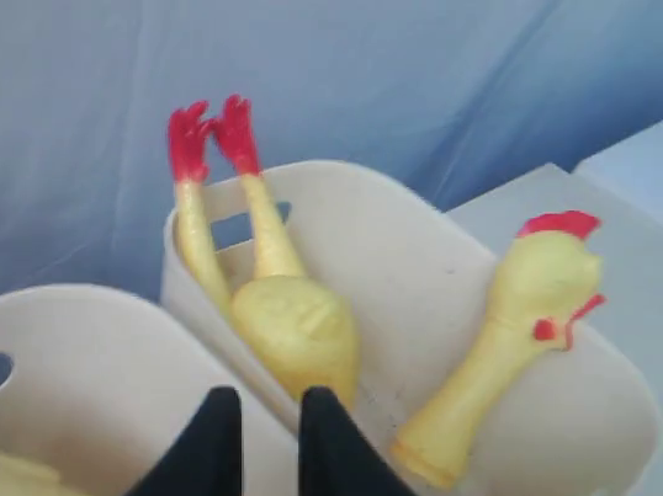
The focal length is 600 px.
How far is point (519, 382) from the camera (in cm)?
36.2
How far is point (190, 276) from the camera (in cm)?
29.2
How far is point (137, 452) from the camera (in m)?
0.296
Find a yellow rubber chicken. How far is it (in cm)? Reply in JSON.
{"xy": [546, 282], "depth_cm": 31.9}
